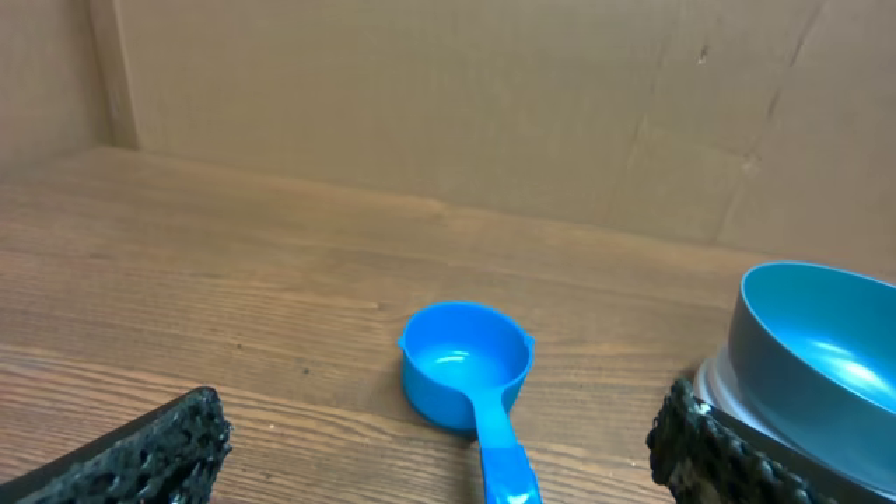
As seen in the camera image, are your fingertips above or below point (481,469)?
above
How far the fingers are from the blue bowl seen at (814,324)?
approximately 38.0 centimeters
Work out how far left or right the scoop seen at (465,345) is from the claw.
right: 1.3 centimeters
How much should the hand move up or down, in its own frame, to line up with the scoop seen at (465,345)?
down: 14.4 centimeters
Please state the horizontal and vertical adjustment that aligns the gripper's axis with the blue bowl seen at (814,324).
right: 28.2 centimeters / down: 13.0 centimeters
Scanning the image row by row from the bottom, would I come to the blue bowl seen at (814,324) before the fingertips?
no
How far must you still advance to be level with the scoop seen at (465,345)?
approximately 21.1 centimeters
